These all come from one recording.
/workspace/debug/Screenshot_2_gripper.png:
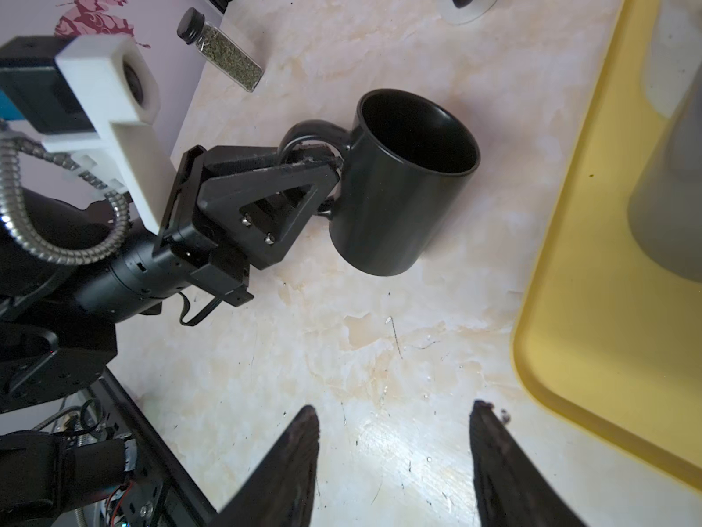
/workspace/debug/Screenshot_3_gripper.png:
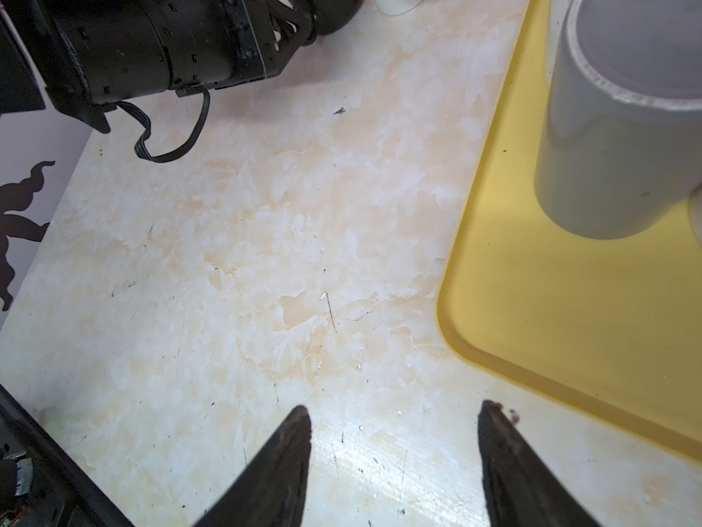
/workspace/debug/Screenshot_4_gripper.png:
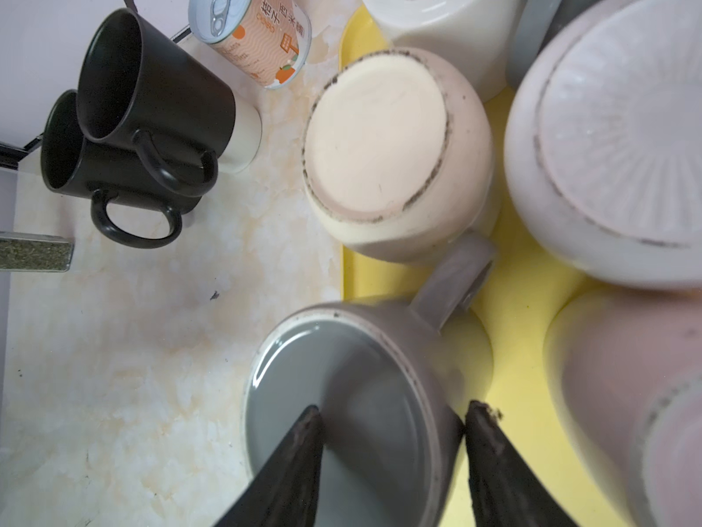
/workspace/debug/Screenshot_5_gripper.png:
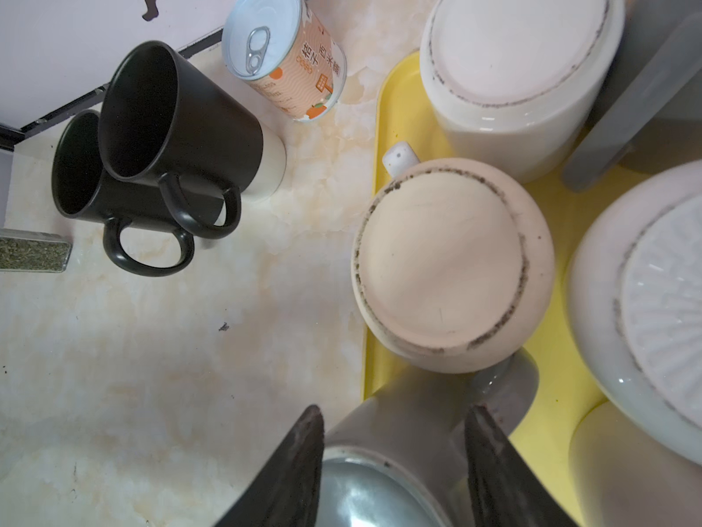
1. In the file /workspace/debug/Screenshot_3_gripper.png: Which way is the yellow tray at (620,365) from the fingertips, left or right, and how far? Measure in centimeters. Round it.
Right 13 cm.
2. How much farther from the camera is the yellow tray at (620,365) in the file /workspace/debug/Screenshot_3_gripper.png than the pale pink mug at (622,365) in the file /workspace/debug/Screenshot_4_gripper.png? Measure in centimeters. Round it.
8 cm.
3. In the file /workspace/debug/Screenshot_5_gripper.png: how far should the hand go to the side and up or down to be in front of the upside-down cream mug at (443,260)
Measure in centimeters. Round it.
Right 2 cm, then up 3 cm.
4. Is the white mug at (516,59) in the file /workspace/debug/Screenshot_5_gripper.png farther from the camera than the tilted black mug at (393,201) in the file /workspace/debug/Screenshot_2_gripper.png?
No.
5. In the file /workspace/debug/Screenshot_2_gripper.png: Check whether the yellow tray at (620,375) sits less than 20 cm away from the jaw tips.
Yes.
